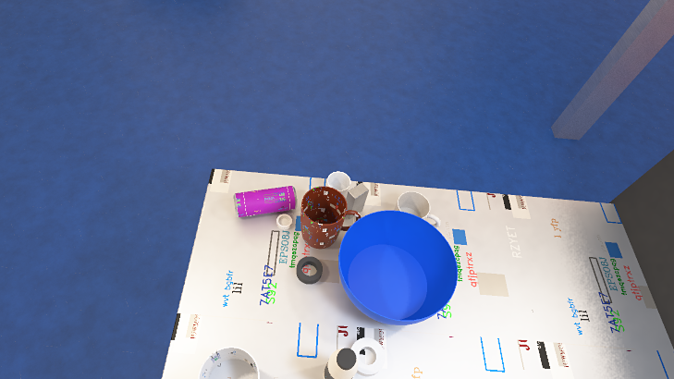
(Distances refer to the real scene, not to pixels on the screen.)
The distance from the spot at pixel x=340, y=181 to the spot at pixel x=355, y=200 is 12 cm.
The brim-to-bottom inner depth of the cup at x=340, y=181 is 4 cm.
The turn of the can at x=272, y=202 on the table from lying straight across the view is 14°.
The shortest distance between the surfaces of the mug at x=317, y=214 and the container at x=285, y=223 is 2 cm.
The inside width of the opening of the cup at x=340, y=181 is 5 cm.
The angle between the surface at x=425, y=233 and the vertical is 10°.
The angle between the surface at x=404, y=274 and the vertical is 90°.
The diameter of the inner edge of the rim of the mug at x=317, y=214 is 9 cm.
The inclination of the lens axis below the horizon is 55°.
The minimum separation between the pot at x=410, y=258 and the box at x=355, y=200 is 5 cm.
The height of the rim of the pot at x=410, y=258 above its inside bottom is 9 cm.
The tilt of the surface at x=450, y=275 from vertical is 8°.
